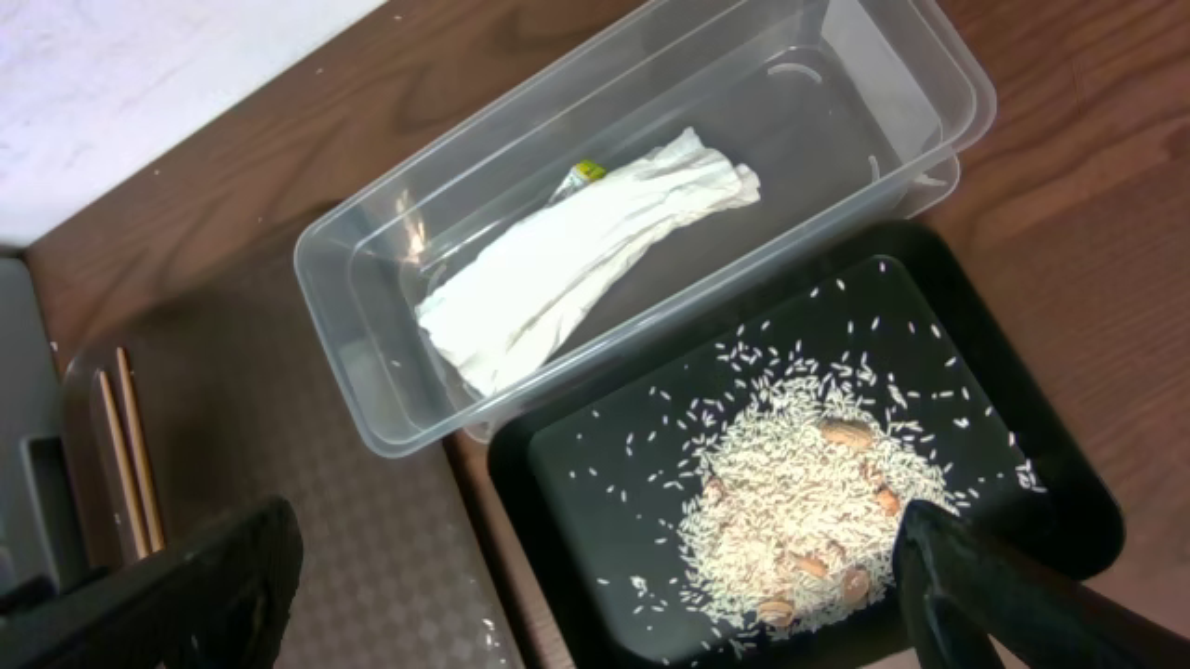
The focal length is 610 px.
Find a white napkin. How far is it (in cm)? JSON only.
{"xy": [502, 314], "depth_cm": 35.0}
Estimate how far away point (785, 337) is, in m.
0.346
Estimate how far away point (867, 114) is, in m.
0.334
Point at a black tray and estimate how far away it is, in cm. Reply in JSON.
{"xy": [588, 532], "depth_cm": 36.5}
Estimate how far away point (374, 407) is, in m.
0.302
